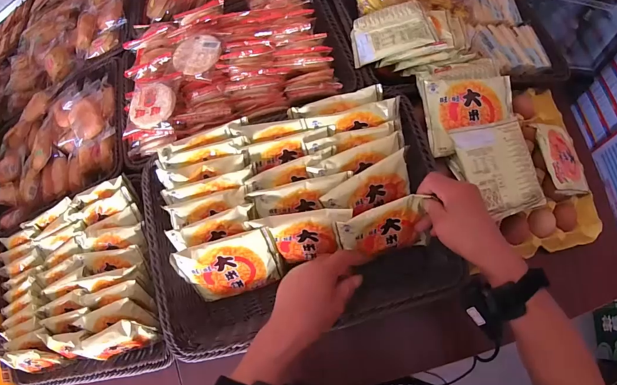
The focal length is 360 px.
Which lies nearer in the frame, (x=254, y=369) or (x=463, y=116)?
(x=254, y=369)

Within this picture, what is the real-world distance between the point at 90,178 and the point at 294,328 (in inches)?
18.42

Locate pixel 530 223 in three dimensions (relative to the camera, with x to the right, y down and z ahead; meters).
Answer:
(0.329, 0.033, 0.466)

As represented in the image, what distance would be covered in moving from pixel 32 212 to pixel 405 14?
0.746 m

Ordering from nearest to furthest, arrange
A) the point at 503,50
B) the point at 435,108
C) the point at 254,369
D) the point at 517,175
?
the point at 254,369 → the point at 517,175 → the point at 435,108 → the point at 503,50

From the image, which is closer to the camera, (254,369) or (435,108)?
(254,369)

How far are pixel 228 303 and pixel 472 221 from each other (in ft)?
1.093

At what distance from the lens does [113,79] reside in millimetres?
599

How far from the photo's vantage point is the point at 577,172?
46.4 cm

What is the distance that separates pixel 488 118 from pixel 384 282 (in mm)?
267

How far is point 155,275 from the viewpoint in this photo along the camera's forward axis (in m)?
0.433

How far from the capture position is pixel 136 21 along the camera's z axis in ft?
2.121

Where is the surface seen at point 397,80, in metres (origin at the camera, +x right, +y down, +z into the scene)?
(0.132, -0.174, 0.524)

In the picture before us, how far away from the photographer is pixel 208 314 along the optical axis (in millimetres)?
466

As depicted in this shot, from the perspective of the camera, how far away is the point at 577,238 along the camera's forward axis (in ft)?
1.499

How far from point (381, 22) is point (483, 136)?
242 millimetres

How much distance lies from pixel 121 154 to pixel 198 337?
1.050 feet

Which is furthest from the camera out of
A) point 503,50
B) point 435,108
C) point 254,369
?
point 503,50

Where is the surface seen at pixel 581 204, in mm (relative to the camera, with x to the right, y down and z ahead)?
(434, -3, 460)

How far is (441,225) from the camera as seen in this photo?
36.1cm

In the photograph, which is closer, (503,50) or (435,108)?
(435,108)

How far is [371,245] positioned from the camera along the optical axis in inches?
16.91

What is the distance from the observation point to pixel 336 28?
567 millimetres
